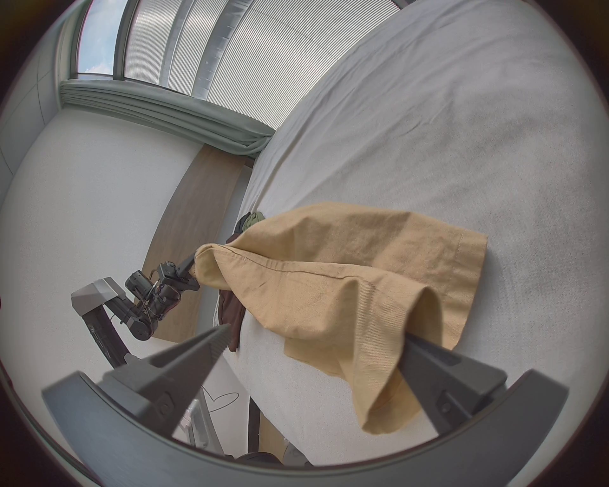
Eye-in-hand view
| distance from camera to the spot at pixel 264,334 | 321 mm. |
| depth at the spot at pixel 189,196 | 970 mm. |
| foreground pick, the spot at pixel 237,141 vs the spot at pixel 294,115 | The spot at pixel 294,115. |
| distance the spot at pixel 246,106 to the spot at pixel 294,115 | 515 mm. |
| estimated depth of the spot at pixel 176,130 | 929 mm. |
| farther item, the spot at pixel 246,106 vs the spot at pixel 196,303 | The spot at pixel 246,106. |
